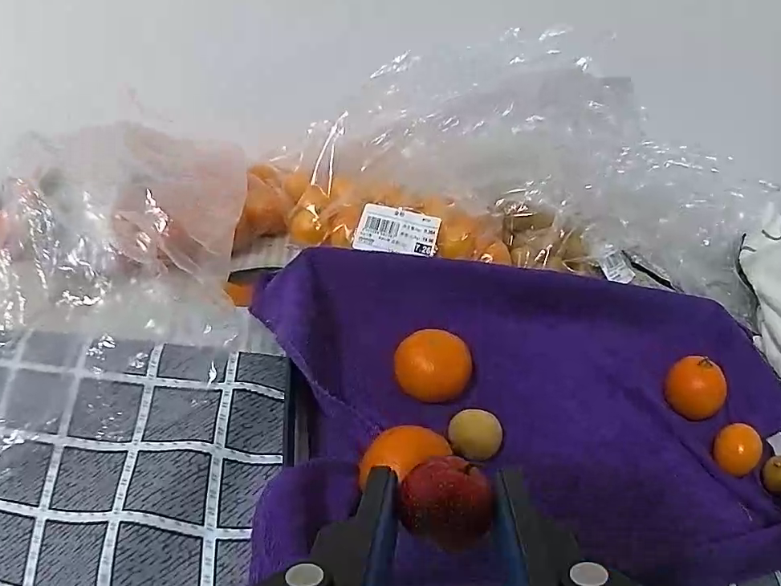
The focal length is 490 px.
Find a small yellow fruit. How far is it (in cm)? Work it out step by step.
Pixel: (475, 435)
Edges: (448, 430), (501, 438)
Apparent size = sqrt((501 - 448)**2 + (438 - 430)**2) = 54 px
Actual size ~ 2.6 cm
Distance = focal length * actual size / apparent size = 490 * 2.6 / 54 = 23.6 cm
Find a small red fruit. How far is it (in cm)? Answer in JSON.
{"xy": [444, 496], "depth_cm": 11.0}
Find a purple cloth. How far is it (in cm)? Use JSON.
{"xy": [573, 359], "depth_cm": 31.3}
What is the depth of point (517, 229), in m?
0.388
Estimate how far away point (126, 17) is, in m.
0.266
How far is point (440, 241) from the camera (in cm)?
34.8
